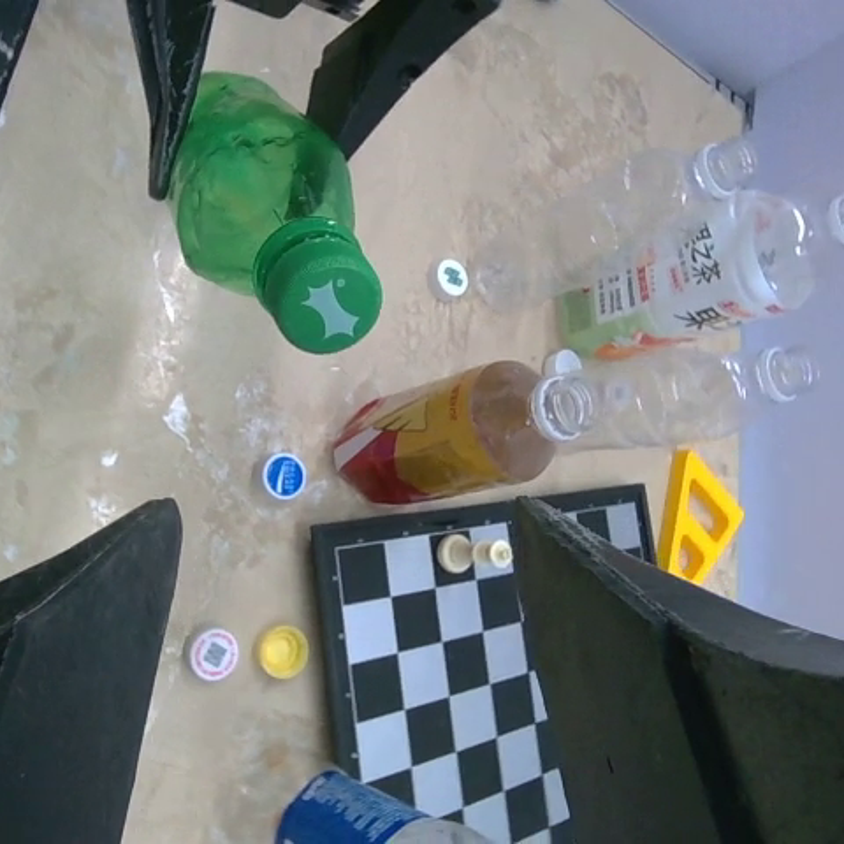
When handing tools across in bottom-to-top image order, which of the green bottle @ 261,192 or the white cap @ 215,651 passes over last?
The green bottle
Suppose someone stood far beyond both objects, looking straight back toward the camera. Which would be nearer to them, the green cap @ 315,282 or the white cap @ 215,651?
The white cap
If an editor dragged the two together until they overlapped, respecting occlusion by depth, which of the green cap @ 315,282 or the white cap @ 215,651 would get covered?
The white cap
